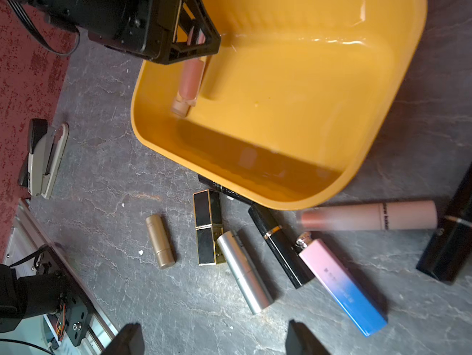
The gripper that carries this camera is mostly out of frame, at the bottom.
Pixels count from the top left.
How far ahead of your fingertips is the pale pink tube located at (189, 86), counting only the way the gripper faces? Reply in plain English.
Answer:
Depth-wise, along the approach, the pale pink tube located at (189, 86) lies in front of the fingers by 0.235 metres.
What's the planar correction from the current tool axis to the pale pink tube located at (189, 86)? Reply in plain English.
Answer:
The in-plane displacement from the gripper axis to the pale pink tube located at (189, 86) amounts to 0.027 metres to the left and 0.072 metres up.
